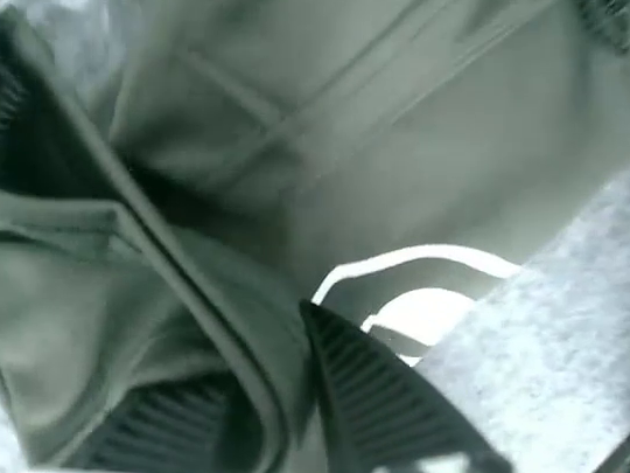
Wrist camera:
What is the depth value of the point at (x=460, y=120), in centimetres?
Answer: 14.9 centimetres
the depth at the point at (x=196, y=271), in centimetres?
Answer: 10.9 centimetres
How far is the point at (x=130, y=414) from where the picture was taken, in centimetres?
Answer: 9.0 centimetres
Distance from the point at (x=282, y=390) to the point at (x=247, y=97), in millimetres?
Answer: 80 millimetres
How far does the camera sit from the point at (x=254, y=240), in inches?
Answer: 6.5 inches
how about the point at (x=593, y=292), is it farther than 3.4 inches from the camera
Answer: yep
